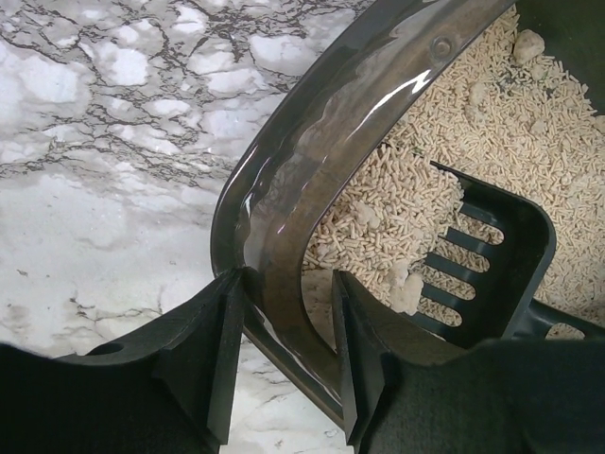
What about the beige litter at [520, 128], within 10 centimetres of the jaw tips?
no
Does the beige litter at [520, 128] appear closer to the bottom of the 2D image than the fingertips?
no
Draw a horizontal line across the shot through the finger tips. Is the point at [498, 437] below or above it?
below
